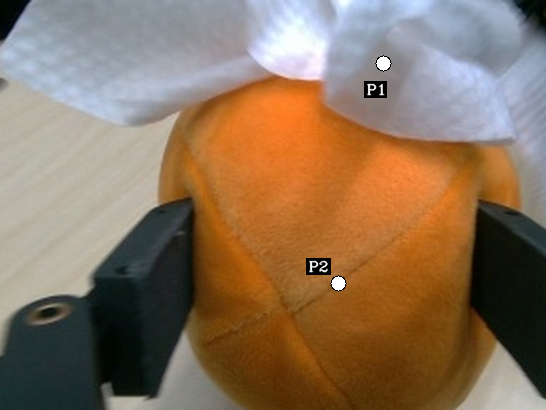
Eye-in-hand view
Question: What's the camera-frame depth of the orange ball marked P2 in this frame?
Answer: 77 millimeters.

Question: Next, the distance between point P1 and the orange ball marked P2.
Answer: 42 millimeters.

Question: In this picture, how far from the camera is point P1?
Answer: 76 millimeters.

